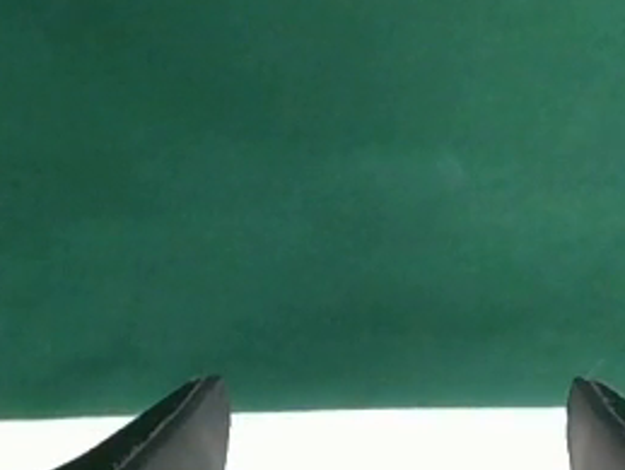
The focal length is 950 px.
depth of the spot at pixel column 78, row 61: 17.3 cm
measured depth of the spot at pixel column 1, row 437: 20.2 cm
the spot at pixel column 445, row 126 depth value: 18.5 cm
